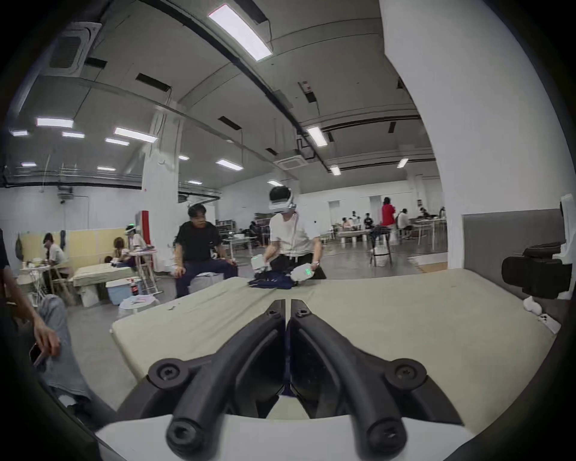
The depth at the spot at (x=152, y=147) is 3.4 metres.
The depth at the spot at (x=293, y=167) is 6.3 metres.
The depth at the spot at (x=312, y=90) is 4.3 metres.
